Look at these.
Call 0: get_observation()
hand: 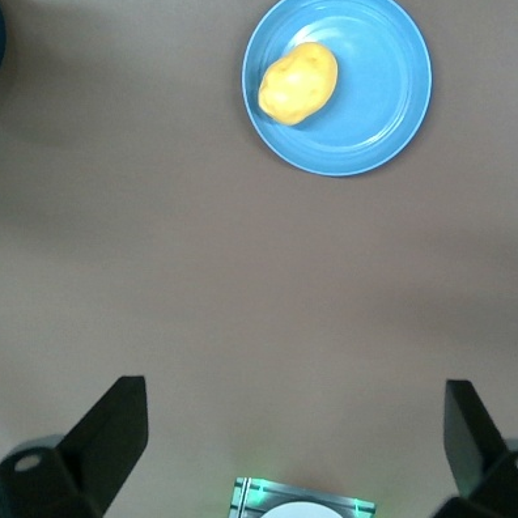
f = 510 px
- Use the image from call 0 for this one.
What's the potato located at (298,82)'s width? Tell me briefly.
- The potato located at (298,82) has a width of 6.4 centimetres.
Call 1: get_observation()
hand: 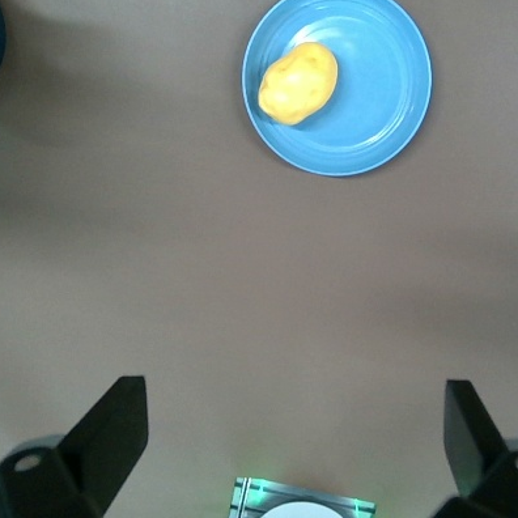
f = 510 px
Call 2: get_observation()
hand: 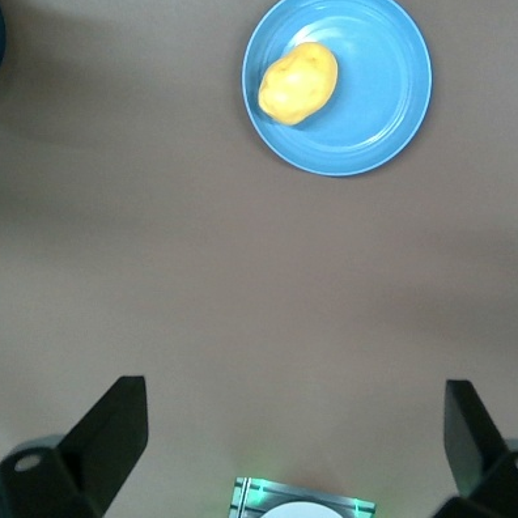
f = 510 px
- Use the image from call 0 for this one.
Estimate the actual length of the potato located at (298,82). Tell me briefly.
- Along its longest axis, the potato located at (298,82) measures 9.0 centimetres.
